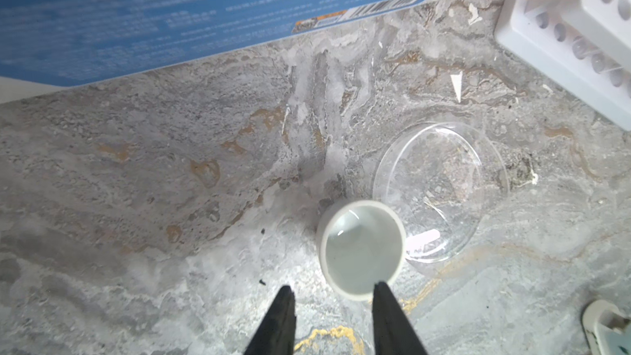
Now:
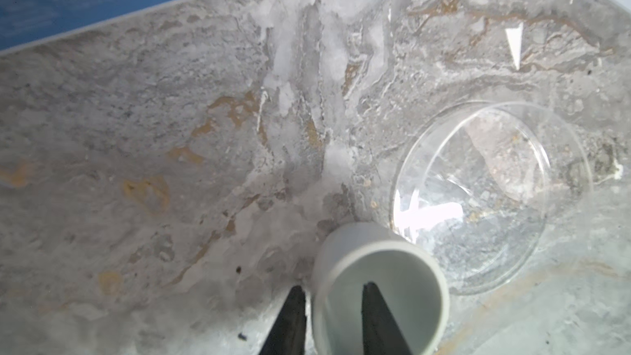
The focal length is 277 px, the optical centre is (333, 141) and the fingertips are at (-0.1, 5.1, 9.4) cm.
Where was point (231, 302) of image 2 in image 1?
[256, 255]
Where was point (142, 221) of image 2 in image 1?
[200, 191]
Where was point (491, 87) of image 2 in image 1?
[441, 113]
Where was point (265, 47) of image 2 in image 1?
[290, 78]
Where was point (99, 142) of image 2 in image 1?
[177, 135]
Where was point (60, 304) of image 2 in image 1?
[138, 247]
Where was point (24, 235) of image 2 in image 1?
[120, 195]
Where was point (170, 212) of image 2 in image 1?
[219, 186]
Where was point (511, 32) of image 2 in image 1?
[454, 77]
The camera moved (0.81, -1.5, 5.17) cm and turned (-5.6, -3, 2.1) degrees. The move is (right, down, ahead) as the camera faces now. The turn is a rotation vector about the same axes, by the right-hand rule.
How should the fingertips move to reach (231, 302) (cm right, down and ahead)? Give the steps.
Match in image 1: (256, 255)
Lens distortion: small
Corrected for the turn = (256, 255) rotated by (5.6, 3, -2.1) degrees = (277, 226)
Shift in y = 226 − 302 = -76 px
Pixels from centre = 226 − 141 = 85 px
Depth = (focal length × move down − pixels from centre × move ahead) / shift = (277 × (-1.5) − 85 × 5.17) / (-76) = (-415.5 − 439.45) / (-76) = -854.95 / (-76) = 11.2 cm
Right of the camera ≈ -4.1 cm
Down from the camera ≈ 6.1 cm
Offset = (right, down, depth) − fingertips = (-4.1, 6.1, 11.2) − (-0.1, 5.1, 9.4) = (-4.0, 1.0, 1.8) cm
If I closed now, would that point be between the fingertips? maybe
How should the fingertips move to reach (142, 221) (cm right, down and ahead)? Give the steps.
Match in image 1: (200, 191)
Lens distortion: small
Corrected for the turn = (200, 191) rotated by (5.6, 3, -2.1) degrees = (220, 167)
Shift in x = 220 − 142 = 78 px
Pixels from centre = 220 − 333 = -113 px
Depth = (focal length × move right − pixels from centre × move ahead) / shift = (277 × 0.81 − (-113) × 5.17) / 78 = (224.37 − (-584.21)) / 78 = 808.58 / 78 = 10.4 cm
Right of the camera ≈ -7.1 cm
Down from the camera ≈ 2.8 cm
Offset = (right, down, depth) − fingertips = (-7.1, 2.8, 10.4) − (-0.1, 5.1, 9.4) = (-7.0, -2.3, 1.0) cm
If I closed now, would that point be between the fingertips? no
